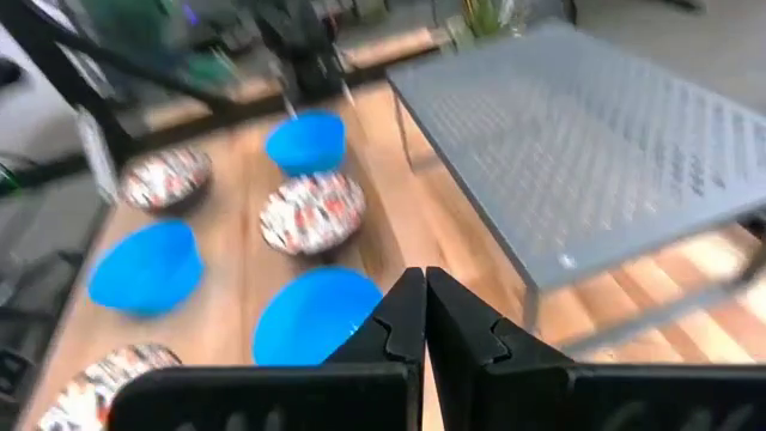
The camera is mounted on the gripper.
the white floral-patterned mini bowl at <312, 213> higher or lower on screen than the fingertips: Higher.
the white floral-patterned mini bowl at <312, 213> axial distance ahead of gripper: 14 inches.
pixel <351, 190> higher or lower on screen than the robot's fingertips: Higher.
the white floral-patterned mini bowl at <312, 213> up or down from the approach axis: Down.
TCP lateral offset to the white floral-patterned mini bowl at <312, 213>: Left: 4 inches.
